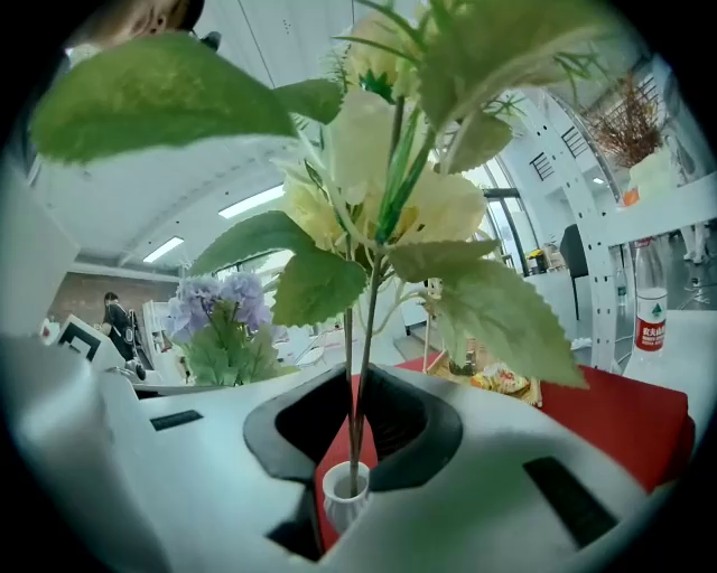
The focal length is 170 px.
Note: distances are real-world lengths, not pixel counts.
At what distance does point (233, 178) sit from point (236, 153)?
353mm

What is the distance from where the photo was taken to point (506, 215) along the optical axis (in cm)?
352.8

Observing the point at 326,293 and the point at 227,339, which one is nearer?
the point at 326,293

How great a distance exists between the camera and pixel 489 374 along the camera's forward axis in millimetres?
238

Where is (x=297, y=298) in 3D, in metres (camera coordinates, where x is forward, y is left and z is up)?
(0.083, 0.031, -0.008)

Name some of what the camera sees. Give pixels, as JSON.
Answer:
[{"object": "vase", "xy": [345, 496]}, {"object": "stems", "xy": [348, 349]}]

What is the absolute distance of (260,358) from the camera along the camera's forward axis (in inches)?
6.00

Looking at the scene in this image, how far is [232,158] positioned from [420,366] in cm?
261.4

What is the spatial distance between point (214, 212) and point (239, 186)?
596mm

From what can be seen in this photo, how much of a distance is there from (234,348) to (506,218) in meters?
5.619

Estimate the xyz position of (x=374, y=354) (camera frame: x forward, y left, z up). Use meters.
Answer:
(2.764, -0.283, -1.233)

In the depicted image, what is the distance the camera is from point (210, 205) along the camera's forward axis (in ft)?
6.026

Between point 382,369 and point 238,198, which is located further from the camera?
point 238,198

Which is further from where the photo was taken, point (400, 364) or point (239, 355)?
point (400, 364)

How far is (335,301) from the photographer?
0.084 m

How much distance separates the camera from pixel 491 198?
3.568m

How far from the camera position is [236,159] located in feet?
4.904

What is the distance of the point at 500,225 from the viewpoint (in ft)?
11.714
